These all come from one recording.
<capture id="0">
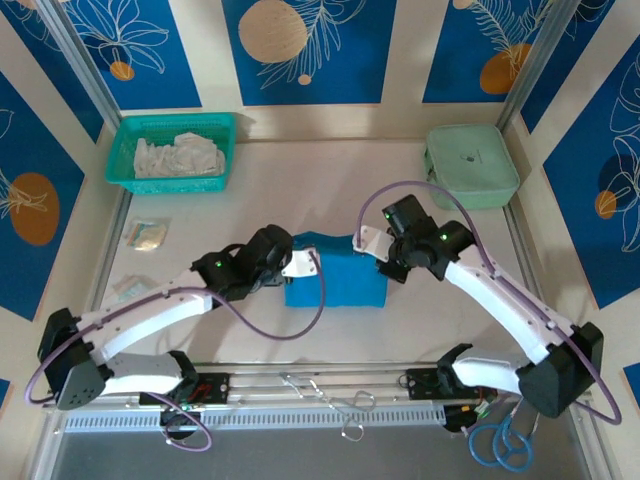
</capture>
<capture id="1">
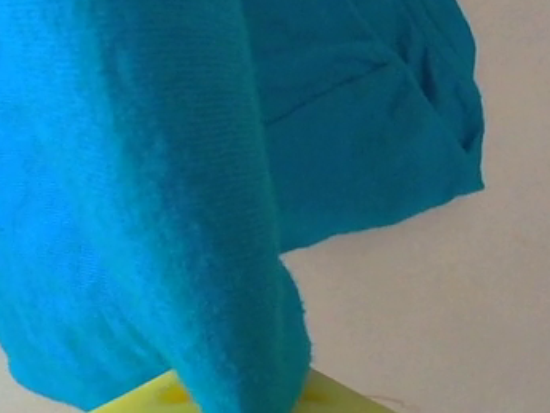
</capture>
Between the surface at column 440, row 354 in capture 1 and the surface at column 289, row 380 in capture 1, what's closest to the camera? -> The surface at column 289, row 380 in capture 1
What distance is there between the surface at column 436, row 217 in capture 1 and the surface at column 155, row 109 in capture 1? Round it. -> 24 centimetres
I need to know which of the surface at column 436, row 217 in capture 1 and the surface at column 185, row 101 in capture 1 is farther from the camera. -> The surface at column 436, row 217 in capture 1
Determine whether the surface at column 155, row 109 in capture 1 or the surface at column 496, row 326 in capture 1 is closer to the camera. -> The surface at column 155, row 109 in capture 1
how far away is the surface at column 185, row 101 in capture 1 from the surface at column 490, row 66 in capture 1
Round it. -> 26 centimetres
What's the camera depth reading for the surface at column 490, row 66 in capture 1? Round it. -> 29 centimetres
